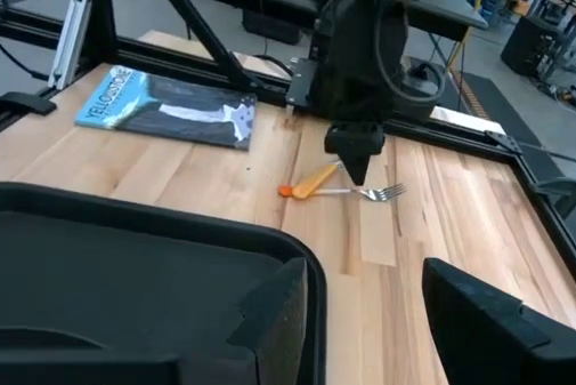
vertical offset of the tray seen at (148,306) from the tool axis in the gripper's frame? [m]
0.13m down
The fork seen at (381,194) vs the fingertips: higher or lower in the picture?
higher
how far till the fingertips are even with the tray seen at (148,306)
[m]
0.16m
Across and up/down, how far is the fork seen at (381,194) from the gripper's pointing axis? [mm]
52mm to the right, 107mm down
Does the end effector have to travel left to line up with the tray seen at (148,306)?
yes
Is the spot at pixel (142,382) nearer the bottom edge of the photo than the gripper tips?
yes
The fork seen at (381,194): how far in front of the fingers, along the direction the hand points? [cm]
39cm
